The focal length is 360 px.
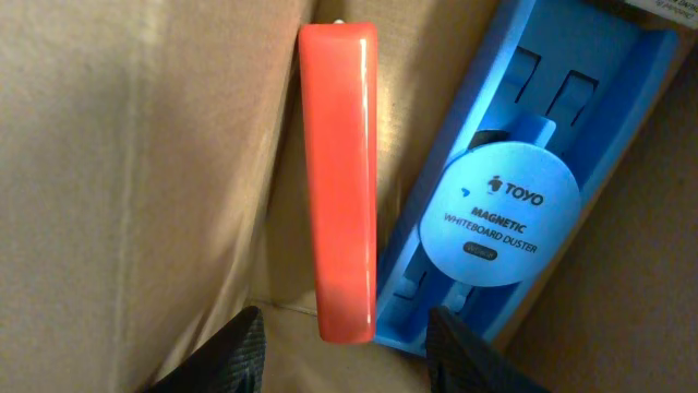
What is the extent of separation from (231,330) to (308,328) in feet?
0.298

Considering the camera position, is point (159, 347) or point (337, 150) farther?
point (337, 150)

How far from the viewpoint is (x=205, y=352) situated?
0.222ft

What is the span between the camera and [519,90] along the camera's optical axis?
0.397 ft

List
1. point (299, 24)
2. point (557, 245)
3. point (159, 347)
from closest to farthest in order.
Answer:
point (159, 347) < point (299, 24) < point (557, 245)

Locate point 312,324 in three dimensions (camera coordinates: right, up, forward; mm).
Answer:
(-17, -59, 165)

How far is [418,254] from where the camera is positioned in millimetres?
144

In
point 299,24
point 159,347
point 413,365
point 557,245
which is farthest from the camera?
point 413,365

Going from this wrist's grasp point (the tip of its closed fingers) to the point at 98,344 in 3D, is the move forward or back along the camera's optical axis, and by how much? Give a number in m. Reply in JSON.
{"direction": "back", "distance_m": 0.043}

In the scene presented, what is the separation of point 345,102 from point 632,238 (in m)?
0.114

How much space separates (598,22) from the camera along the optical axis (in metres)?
0.112

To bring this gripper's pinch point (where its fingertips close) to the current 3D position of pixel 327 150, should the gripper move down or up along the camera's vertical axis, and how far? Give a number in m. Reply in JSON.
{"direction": "up", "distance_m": 0.047}

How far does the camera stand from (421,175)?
0.452 feet

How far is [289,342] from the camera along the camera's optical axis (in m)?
0.152

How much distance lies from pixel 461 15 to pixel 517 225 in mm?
74

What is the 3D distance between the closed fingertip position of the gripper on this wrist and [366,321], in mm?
27

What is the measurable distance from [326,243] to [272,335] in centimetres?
6.6

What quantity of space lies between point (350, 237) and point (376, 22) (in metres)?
0.074

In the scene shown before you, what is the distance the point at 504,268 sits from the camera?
0.412ft

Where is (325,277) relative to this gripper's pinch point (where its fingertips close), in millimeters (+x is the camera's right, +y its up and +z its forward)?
(-7, 8, 20)

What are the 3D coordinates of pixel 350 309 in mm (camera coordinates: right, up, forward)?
(0, -37, 118)

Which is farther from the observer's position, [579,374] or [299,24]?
[579,374]

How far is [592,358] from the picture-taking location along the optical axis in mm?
127

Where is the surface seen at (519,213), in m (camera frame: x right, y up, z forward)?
(0.057, -0.005, 0.118)

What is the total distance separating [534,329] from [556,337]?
1.4 cm

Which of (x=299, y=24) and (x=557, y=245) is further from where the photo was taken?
(x=557, y=245)

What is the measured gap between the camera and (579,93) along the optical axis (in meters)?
0.120
